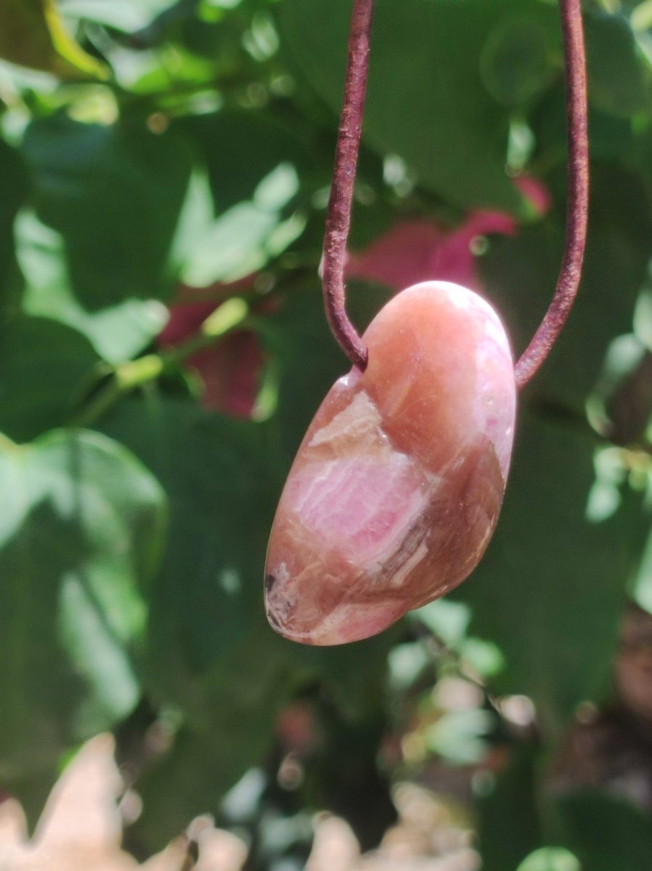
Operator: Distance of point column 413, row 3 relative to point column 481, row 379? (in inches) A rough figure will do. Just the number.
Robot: 2
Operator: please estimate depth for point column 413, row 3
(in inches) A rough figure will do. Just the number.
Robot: 6
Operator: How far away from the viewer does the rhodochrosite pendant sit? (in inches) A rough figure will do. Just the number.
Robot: 4
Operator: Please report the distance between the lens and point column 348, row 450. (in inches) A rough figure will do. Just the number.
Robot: 4
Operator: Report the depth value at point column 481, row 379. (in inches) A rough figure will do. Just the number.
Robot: 4
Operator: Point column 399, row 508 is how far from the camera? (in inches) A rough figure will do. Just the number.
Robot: 4
